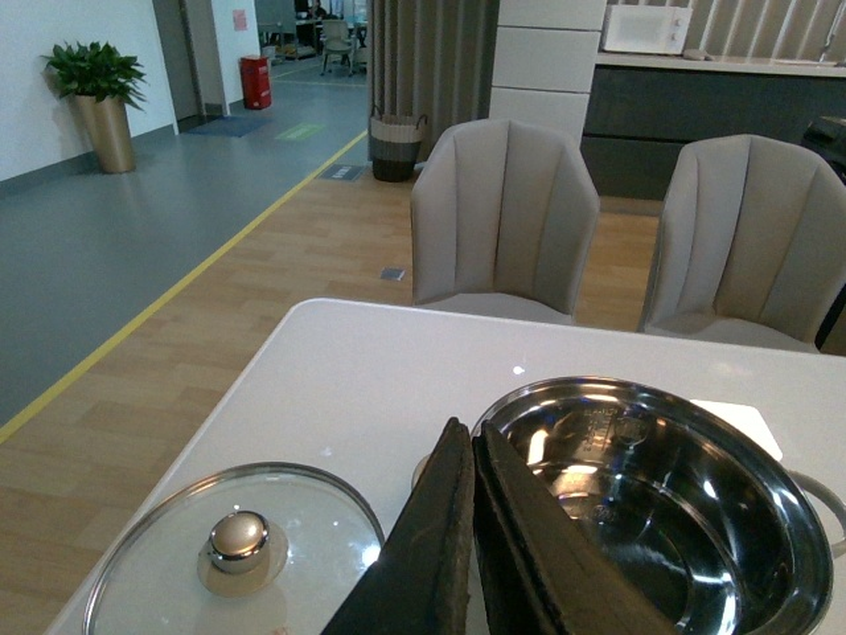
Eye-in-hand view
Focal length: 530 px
**Question:** The pot at pixel <701, 516>: lateral and vertical shift needed to align the TCP? A rough figure will do.
**Answer:** 9 inches right / 11 inches down

**Question:** How far forward is the pot at pixel <701, 516>, measured from the fingertips along where the gripper points? A rough figure will do.
**Answer:** 8 inches

